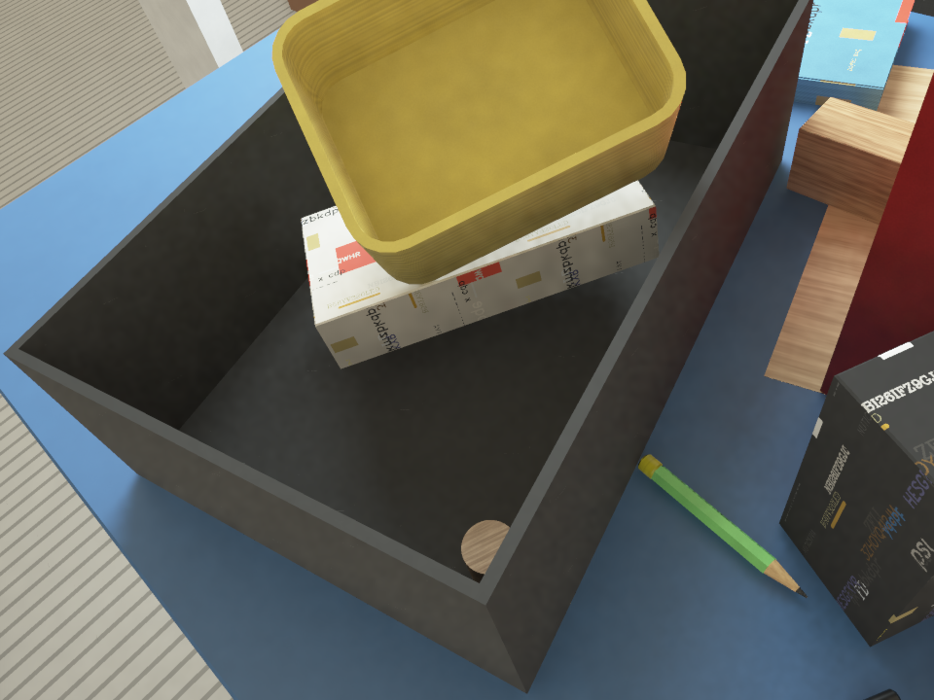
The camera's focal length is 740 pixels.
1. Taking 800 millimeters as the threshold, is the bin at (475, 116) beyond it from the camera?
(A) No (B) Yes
A
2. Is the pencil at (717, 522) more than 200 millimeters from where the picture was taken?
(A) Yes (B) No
A
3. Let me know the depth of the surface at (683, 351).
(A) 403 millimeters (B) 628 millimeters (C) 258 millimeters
A
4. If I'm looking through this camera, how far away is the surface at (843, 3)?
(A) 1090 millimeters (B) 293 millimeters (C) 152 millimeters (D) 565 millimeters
D
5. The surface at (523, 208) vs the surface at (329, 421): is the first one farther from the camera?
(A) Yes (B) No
B
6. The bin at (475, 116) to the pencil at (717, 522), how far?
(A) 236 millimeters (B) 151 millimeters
A
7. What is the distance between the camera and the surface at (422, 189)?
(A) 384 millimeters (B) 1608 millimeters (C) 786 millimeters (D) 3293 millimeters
A
